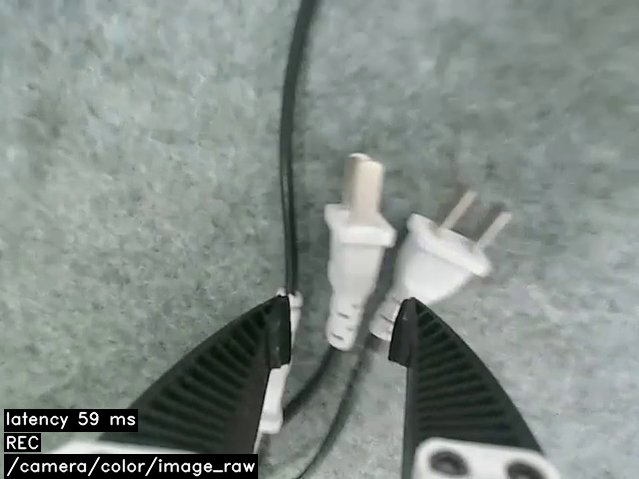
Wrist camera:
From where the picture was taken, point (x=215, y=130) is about 12.7 cm away.
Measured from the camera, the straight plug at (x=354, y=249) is 13.3 cm away.
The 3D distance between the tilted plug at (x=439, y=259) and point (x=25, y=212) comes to 12.2 cm.
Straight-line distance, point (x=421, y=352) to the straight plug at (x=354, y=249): 3.7 cm.
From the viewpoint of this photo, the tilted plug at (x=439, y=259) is 13.6 cm away.
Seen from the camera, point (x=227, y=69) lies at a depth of 12.2 cm.
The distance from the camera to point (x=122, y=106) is 12.4 cm.
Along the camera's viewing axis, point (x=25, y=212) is 13.3 cm out.
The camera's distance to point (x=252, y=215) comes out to 13.7 cm.
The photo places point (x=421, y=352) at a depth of 10.8 cm.
